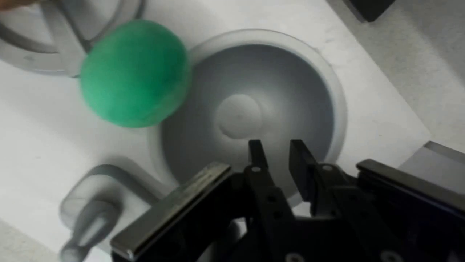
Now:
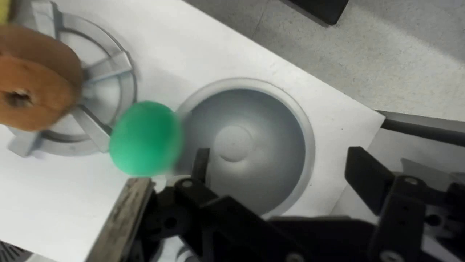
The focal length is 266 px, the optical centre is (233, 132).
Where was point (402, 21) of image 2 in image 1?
[439, 40]
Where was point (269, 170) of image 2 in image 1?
[277, 161]
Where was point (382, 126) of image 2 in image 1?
[425, 146]
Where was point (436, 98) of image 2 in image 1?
[441, 130]
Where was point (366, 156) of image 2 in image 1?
on the gripper
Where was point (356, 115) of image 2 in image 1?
[403, 125]
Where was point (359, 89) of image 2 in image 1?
hidden
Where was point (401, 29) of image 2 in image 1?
[435, 48]
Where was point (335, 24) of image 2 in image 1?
[372, 21]
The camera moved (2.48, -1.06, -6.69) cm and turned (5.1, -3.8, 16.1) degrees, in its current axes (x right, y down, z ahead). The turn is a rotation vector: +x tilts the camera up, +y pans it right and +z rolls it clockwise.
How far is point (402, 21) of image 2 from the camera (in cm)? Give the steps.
In image 1: (439, 40)
Lens distortion: small
With the camera's turn undone = (439, 40) rotated by (-5.1, 3.8, -16.1) degrees = (429, 5)
Shift in x = 429 - 402 = 27 px
Pixels from centre = 429 - 233 = 196 px
Depth = (focal length * move right - pixels from centre * move ahead) / shift = (266 * 2.48 - 196 * (-6.69)) / 27 = (659.68 - (-1311.24)) / 27 = 1970.92 / 27 = 73.0 cm
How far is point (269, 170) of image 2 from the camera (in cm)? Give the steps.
In image 1: (277, 161)
Lens distortion: small
With the camera's turn undone = (277, 161) rotated by (-5.1, 3.8, -16.1) degrees = (306, 169)
Shift in x = 306 - 269 = 37 px
Pixels from centre = 306 - 233 = 73 px
Depth = (focal length * move right - pixels from centre * move ahead) / shift = (266 * 2.48 - 73 * (-6.69)) / 37 = (659.68 - (-488.37)) / 37 = 1148.05 / 37 = 31.0 cm
